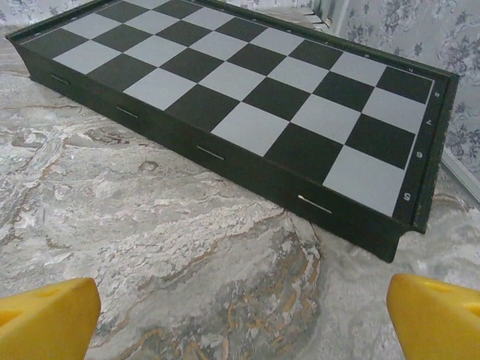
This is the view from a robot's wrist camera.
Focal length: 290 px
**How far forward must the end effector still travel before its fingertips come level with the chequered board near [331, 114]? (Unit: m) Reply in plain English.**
Only counting the approach direction, the chequered board near [331, 114] is forward of the fingertip plane by 0.142 m.

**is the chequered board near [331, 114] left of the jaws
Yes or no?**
No

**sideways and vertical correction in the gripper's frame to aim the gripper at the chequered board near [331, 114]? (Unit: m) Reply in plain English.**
The sideways and vertical offset from the gripper's axis to the chequered board near [331, 114] is 0.065 m to the right and 0.025 m up.

